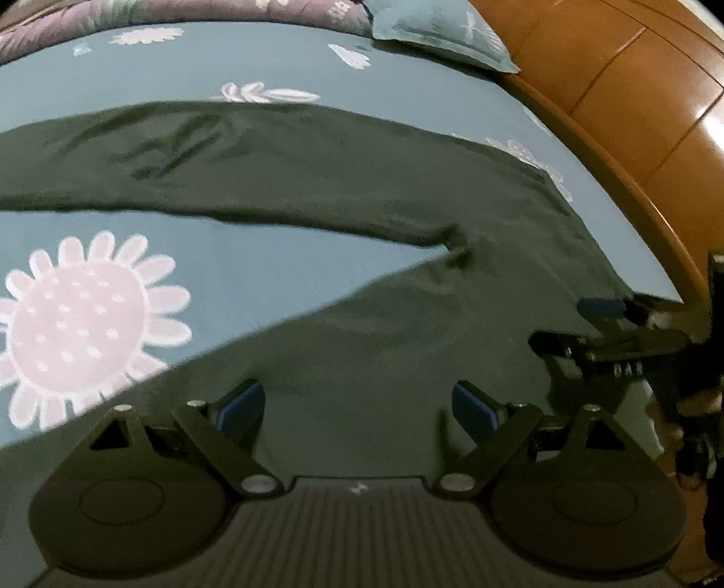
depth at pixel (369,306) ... 19.5 cm
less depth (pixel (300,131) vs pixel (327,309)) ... pixel (327,309)
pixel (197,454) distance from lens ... 7.1 cm
